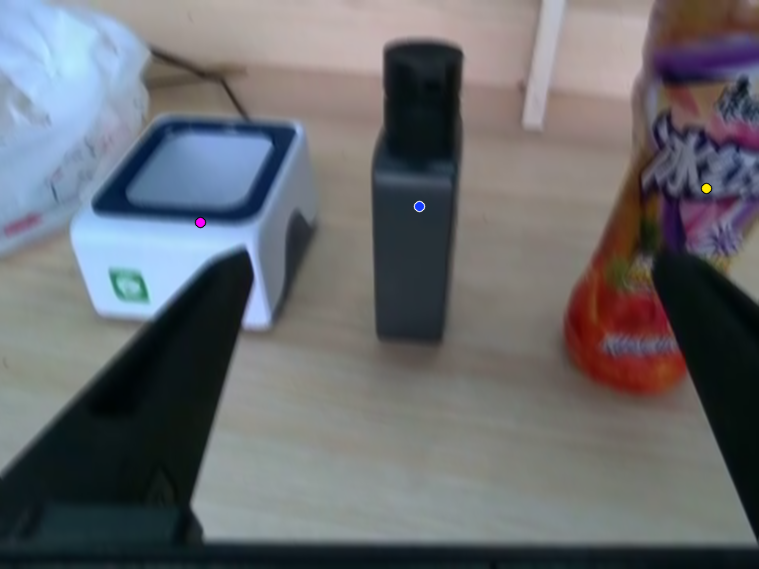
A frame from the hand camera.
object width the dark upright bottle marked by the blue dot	3.4 cm
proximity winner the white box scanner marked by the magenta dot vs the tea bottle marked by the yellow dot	the tea bottle
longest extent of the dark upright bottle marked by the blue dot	13.5 cm
